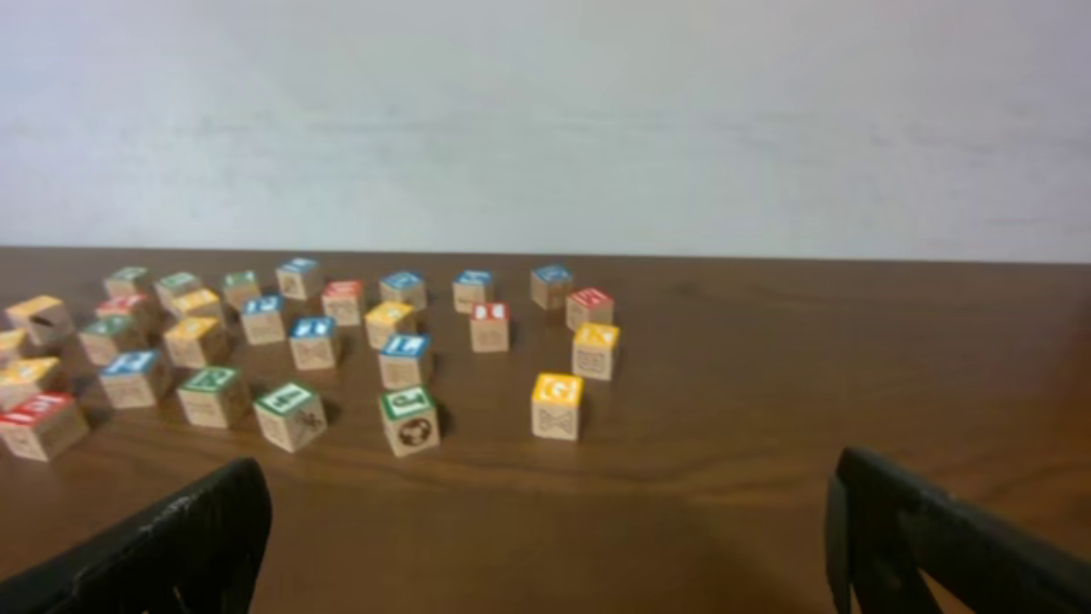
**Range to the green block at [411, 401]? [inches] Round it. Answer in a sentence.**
In camera coordinates, the green block at [411, 401] has a depth of 14 inches.

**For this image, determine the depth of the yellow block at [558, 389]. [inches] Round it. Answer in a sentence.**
From the lens, the yellow block at [558, 389] is about 14 inches away.

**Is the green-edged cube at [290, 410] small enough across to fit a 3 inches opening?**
Yes.

